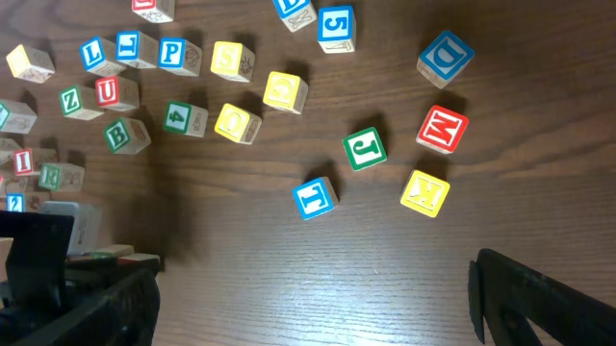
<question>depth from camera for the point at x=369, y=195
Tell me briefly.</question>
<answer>Seen from the camera, the point at x=369, y=195 lies at a depth of 11.5 inches.</answer>
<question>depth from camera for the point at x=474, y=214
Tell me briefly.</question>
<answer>Seen from the camera, the point at x=474, y=214 lies at a depth of 10.6 inches.</answer>
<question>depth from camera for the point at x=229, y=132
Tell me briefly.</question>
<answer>Seen from the camera, the point at x=229, y=132 lies at a depth of 11.7 inches.</answer>
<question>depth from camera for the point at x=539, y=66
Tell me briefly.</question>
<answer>Seen from the camera, the point at x=539, y=66 lies at a depth of 10.0 inches.</answer>
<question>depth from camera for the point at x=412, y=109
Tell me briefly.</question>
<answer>Seen from the camera, the point at x=412, y=109 lies at a depth of 11.1 inches.</answer>
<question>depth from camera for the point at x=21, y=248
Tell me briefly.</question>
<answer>Seen from the camera, the point at x=21, y=248 lies at a depth of 9.3 inches.</answer>
